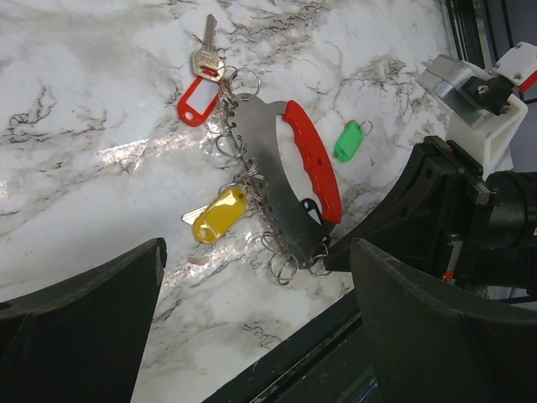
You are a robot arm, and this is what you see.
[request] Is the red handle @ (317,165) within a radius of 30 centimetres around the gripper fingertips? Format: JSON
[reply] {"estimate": true}
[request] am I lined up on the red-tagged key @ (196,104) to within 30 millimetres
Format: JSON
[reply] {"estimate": false}
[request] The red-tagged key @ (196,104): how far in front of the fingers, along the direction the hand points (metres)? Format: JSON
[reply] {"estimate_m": 0.126}
